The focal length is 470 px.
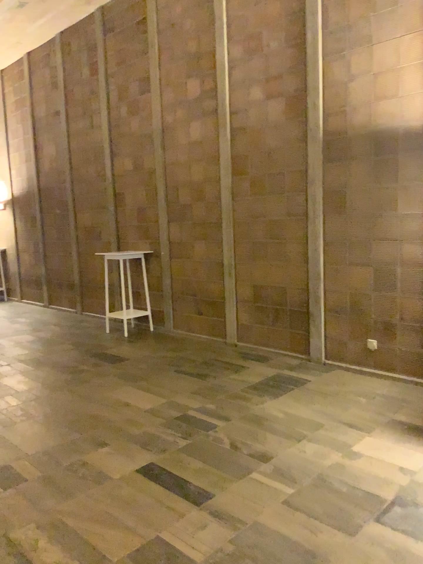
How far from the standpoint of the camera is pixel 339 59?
446cm

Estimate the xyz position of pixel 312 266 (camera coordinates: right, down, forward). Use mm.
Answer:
(1074, -97, 4910)

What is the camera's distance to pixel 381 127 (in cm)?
425

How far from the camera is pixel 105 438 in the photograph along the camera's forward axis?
3.40 meters

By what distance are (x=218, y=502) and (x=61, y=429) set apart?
1.54 metres

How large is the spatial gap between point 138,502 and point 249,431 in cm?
108

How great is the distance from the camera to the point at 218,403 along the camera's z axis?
4.00 metres

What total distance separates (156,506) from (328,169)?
3.48 metres

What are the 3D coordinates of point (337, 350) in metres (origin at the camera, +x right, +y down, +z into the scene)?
(1.31, 0.77, 4.86)

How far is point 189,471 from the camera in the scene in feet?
9.55

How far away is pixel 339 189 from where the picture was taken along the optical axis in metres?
4.63

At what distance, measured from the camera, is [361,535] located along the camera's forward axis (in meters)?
2.28

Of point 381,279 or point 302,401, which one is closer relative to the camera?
point 302,401

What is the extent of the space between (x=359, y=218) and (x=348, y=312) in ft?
3.13

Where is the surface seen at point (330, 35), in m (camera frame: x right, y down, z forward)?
(1.15, -2.31, 4.49)

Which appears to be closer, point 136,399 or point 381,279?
point 136,399

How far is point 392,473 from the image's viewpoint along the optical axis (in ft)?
9.22

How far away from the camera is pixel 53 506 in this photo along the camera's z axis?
2607mm

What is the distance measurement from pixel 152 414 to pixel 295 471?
1366 millimetres

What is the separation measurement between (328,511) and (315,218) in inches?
119
